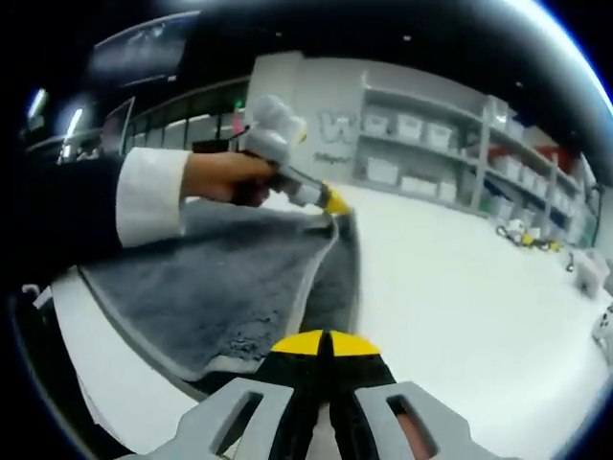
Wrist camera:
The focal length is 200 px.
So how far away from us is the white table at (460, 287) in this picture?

0.213 m.

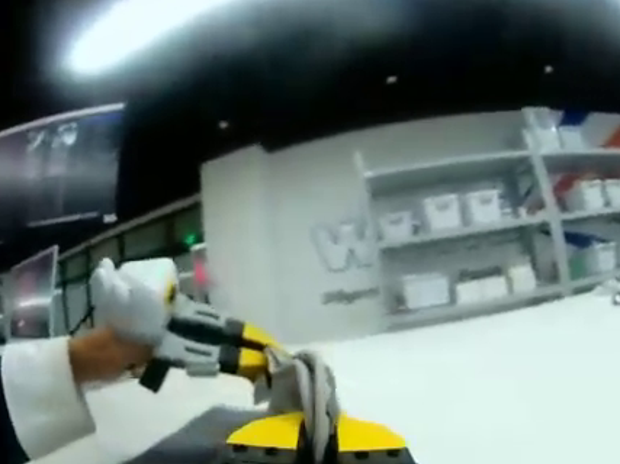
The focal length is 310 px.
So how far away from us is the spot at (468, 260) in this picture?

2.568 m.

